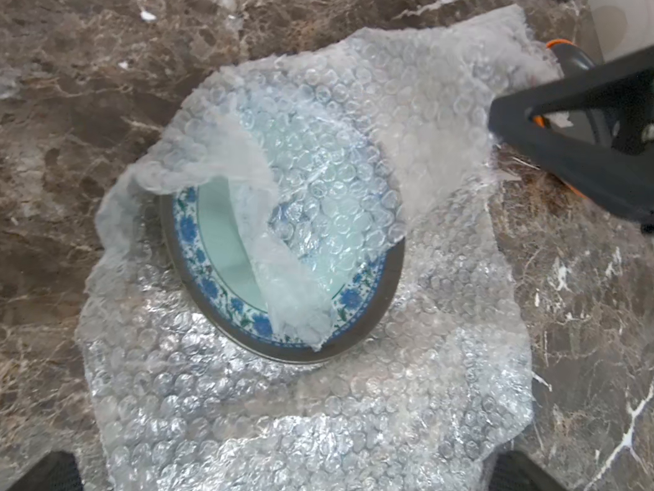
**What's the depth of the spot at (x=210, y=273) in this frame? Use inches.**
8.1

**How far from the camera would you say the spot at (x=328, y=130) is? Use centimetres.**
24.1

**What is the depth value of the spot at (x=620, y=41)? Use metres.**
0.581

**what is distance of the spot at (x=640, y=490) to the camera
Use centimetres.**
42.6

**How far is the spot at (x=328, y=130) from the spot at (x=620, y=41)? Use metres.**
0.539

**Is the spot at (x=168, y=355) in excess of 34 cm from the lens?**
no

